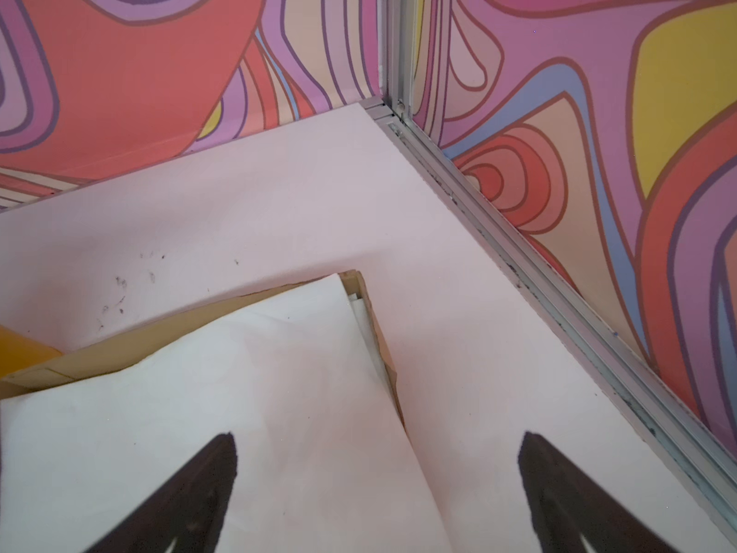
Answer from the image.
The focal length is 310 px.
From the end effector fingertips to the white paper sheet seen at (272, 375) it is 11 centimeters.
